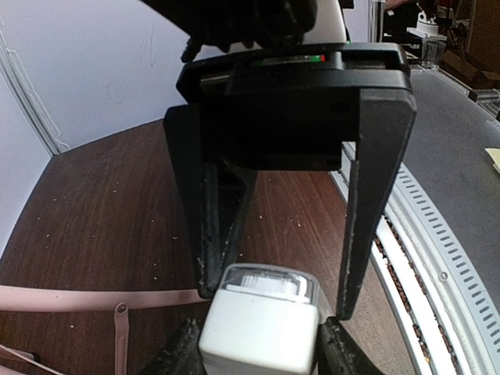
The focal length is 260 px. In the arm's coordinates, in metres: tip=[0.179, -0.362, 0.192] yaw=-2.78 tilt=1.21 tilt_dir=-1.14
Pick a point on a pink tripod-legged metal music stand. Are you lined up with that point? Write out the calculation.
Pink tripod-legged metal music stand: at (89, 304)
Going straight down, the gripper lands at: (259, 331)
Offset right in the picture ≈ -0.111 m
Offset up in the picture ≈ 0.015 m
Picture right, in the arm's axes = (cos(yaw), sin(yaw)) = (cos(-2.78), sin(-2.78)) = (-0.935, -0.354)
Picture up, in the arm's axes = (-sin(yaw), cos(yaw)) = (0.354, -0.935)
Move = offset right * picture right + offset up * picture up = -0.111 * (-0.935, -0.354) + 0.015 * (0.354, -0.935) = (0.109, 0.025) m
Goal = tip + move = (0.179, -0.362) + (0.109, 0.025) = (0.288, -0.337) m
Length of the move = sqrt(0.109^2 + 0.025^2) = 0.112 m
Lined up (within 0.02 m)? 0.112 >= 0.02, so no
